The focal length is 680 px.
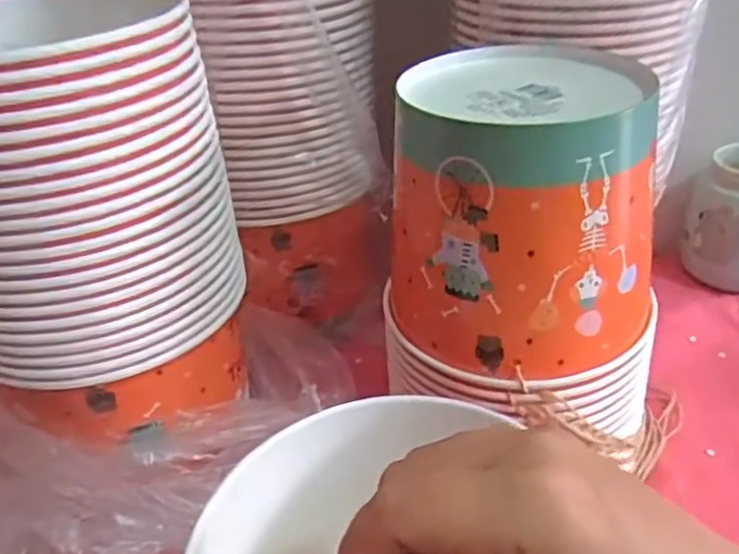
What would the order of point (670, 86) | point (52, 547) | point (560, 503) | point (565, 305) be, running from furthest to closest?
point (670, 86) > point (52, 547) > point (565, 305) > point (560, 503)

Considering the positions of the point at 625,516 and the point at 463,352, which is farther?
the point at 463,352

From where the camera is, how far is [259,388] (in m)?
0.49

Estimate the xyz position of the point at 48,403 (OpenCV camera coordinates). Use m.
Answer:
(-0.176, 0.070, 0.384)

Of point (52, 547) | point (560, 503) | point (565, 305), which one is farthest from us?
point (52, 547)

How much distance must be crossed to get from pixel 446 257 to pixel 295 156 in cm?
17.1

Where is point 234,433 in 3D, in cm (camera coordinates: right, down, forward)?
(-8.0, 9.3, 40.8)

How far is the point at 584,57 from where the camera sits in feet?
1.27

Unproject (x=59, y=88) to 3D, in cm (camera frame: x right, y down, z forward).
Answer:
(-15.9, -9.7, 35.9)

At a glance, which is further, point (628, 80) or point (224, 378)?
point (224, 378)

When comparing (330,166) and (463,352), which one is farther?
(330,166)

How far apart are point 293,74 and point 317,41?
0.086 feet

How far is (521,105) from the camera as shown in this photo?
342mm

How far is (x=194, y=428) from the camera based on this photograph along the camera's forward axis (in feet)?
1.31

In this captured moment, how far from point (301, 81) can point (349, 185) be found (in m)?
0.09

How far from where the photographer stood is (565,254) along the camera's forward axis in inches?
12.46

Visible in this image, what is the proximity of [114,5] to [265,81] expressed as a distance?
3.84 inches

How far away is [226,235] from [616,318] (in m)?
0.23

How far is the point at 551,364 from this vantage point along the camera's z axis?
1.119 feet

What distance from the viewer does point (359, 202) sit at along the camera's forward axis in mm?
509

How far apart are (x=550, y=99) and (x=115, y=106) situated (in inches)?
9.06

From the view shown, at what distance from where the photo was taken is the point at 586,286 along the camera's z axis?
0.33 meters

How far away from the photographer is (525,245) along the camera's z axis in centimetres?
31.4
